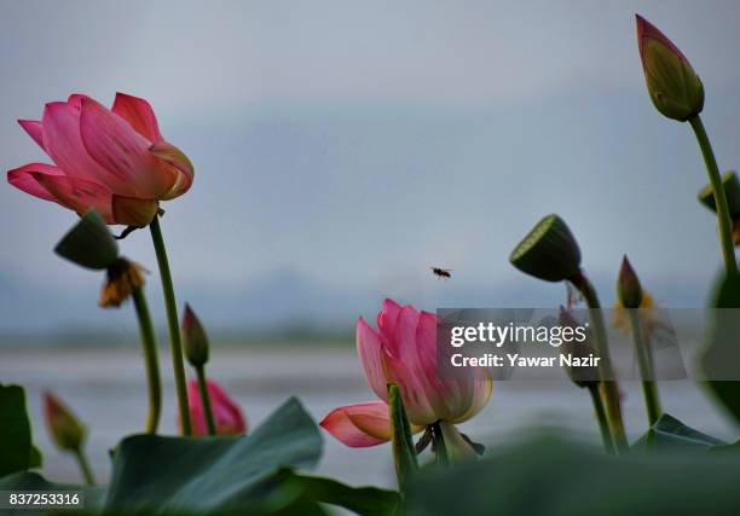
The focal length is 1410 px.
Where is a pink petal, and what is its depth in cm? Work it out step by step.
Pixel: (123, 151)
Edges: (81, 109), (165, 193)
Span in pixels = √((165 − 81)² + (193 − 109)²) = 119 px
Physical span ≈ 12.2 cm
Depth = focal length × physical span ÷ span in pixels = 1410 × 12.2 ÷ 119 = 144.6 cm
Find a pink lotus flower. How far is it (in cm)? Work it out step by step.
Pixel: (104, 158)
Edges: (19, 122), (191, 178)
Span in pixels = √((191 − 19)² + (178 − 122)²) = 181 px
Physical span ≈ 18.5 cm
Depth = focal length × physical span ÷ span in pixels = 1410 × 18.5 ÷ 181 = 144.1 cm
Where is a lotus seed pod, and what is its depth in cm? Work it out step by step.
Pixel: (548, 251)
Edges: (512, 264), (576, 242)
Span in pixels = √((576 − 512)² + (264 − 242)²) = 68 px
Physical span ≈ 6.4 cm
Depth = focal length × physical span ÷ span in pixels = 1410 × 6.4 ÷ 68 = 132.7 cm
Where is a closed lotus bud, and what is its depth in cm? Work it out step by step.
Pixel: (668, 74)
Edges: (637, 15), (689, 117)
Span in pixels = √((689 − 637)² + (117 − 15)²) = 114 px
Physical span ≈ 11.8 cm
Depth = focal length × physical span ÷ span in pixels = 1410 × 11.8 ÷ 114 = 145.9 cm
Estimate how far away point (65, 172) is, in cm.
145.4
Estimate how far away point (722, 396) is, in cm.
109.0
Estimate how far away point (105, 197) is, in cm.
145.1
